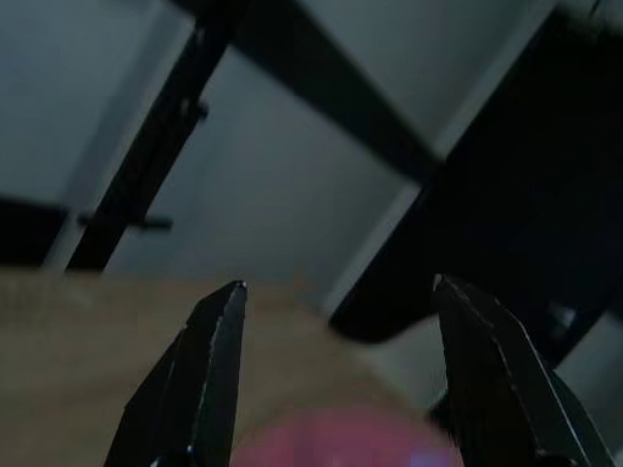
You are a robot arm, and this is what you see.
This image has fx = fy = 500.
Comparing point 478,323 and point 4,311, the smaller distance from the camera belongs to point 478,323.
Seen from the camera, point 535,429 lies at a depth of 67 mm.
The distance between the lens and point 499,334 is 81 mm.
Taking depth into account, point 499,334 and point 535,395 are 12 mm apart.
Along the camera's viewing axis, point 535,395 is 71 mm out.
